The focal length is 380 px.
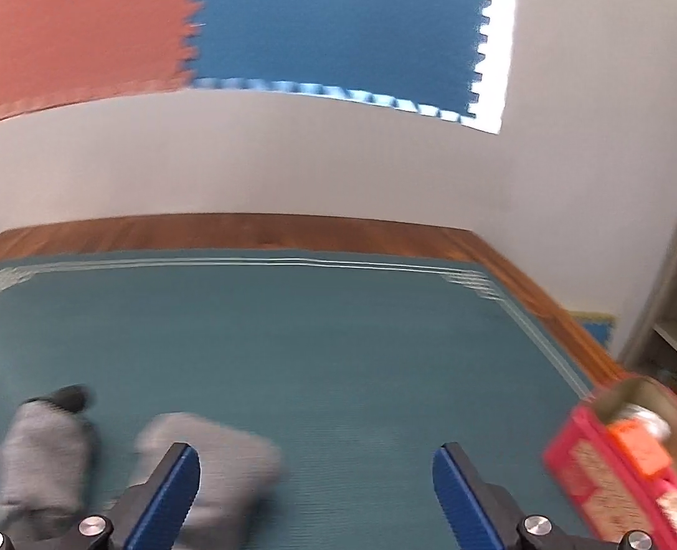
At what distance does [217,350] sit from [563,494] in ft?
1.046

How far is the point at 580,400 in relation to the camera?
332 millimetres

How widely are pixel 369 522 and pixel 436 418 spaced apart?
0.375 feet

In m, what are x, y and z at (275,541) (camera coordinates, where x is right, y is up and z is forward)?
(-0.034, -0.149, 0.176)

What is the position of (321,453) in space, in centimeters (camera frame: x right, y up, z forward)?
(-1.1, -12.1, 24.1)

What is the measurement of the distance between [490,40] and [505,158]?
263 millimetres

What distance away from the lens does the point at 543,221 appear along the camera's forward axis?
0.842 m

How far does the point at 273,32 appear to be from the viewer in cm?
57.8

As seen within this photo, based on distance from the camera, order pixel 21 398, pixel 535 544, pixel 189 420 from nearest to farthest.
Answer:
pixel 535 544
pixel 189 420
pixel 21 398

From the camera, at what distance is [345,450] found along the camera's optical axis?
0.247 metres

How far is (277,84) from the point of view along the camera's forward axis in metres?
0.624

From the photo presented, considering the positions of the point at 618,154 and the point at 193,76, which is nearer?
the point at 193,76

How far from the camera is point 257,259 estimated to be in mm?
503

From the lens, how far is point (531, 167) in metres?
0.771

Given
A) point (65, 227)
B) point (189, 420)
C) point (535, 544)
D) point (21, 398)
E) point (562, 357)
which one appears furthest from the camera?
point (65, 227)

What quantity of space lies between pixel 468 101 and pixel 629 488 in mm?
710

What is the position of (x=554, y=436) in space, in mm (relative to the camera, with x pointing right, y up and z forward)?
(198, -134, 282)

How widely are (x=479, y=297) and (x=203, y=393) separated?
38.0 cm

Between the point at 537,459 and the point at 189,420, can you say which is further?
the point at 537,459

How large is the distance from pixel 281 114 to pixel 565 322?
1.862 feet

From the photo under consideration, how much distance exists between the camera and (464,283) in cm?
53.3

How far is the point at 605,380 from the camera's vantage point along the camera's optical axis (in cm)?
37.8
